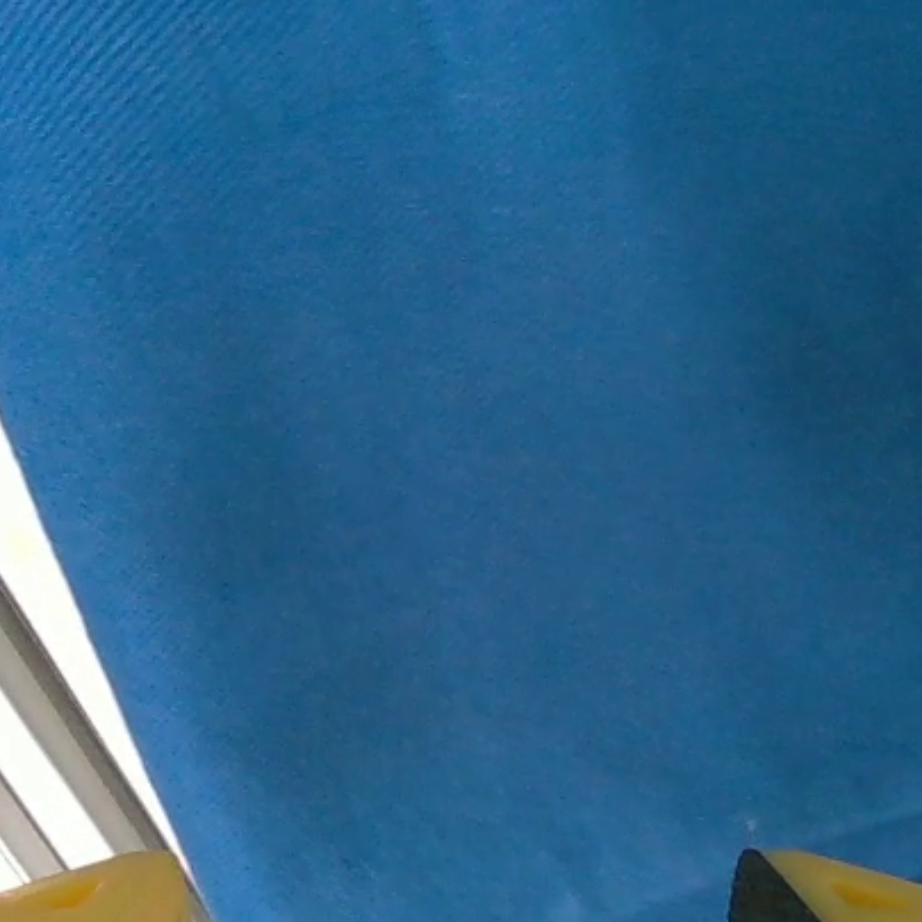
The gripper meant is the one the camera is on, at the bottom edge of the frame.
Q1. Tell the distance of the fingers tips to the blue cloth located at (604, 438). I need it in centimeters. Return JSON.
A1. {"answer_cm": 7.3}

